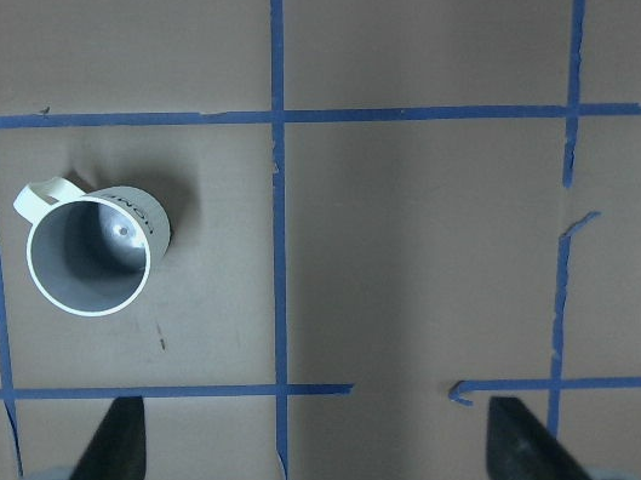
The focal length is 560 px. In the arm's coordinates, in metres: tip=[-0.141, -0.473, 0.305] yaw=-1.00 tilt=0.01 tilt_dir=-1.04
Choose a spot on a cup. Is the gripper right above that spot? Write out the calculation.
Cup: at (93, 246)
Where the gripper would land: (283, 235)
Gap right in the image ≈ -0.159 m
Gap up in the image ≈ -0.005 m
Image right, in the arm's axes = (cos(yaw), sin(yaw)) = (cos(-1.00), sin(-1.00)) = (0.540, -0.841)
Image up, in the arm's axes = (-sin(yaw), cos(yaw)) = (0.841, 0.540)
Move = gap right × image right + gap up × image up = -0.159 × (0.540, -0.841) + (-0.005) × (0.841, 0.540) = (-0.090, 0.131) m
Target = tip + move = (-0.141, -0.473) + (-0.090, 0.131) = (-0.231, -0.342) m
Distance to move = √((-0.090)² + 0.131²) = 0.159 m
Lined up (within 0.02 m)? 0.159 ≥ 0.02, so no
